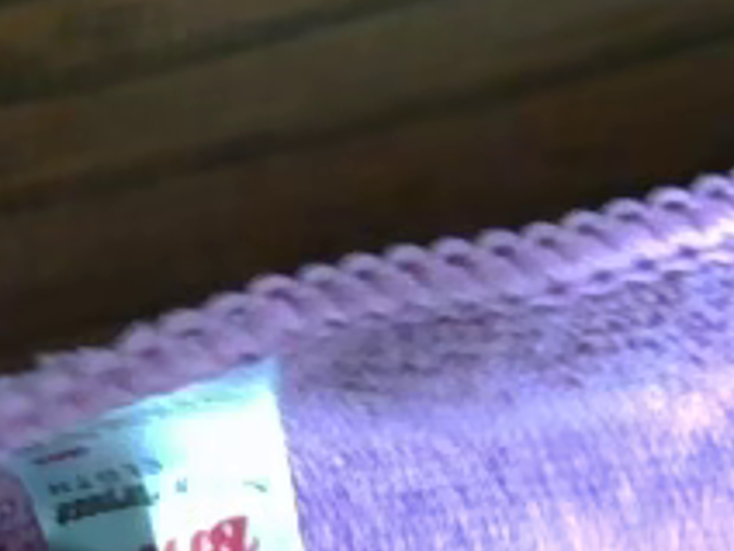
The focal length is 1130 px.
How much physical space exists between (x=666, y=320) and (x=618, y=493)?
16 mm

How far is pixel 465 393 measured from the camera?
0.095 meters

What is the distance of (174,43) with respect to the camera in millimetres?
82

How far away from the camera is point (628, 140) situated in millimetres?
98

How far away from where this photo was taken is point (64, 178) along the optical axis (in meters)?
0.082

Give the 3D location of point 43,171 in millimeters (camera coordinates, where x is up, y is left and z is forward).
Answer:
(8, 24, 81)

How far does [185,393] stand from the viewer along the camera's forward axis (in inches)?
3.37

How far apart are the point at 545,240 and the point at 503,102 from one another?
0.45 inches

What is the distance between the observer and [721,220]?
0.096 metres

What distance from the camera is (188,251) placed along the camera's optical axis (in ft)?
0.288

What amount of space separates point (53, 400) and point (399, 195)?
32mm

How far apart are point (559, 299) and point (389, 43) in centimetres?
2.4

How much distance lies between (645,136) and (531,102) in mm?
11

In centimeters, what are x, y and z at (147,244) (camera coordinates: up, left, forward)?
(0.2, 1.7, 8.6)

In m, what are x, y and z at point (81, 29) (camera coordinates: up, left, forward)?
(0.018, 0.021, 0.079)

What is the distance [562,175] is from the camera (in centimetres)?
9.7

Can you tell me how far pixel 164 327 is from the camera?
8.2cm
